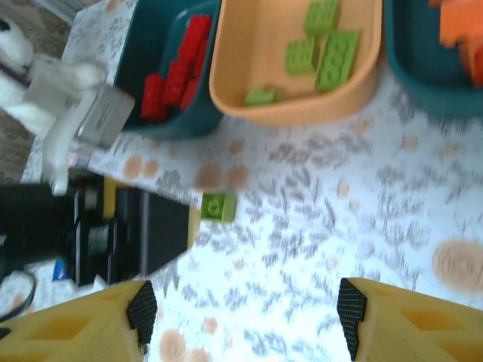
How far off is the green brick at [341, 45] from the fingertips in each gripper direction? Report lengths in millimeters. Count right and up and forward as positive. [100, 71, 257]
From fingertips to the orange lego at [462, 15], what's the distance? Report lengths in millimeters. 280
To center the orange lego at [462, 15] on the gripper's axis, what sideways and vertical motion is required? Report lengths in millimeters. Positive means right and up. [176, 93]
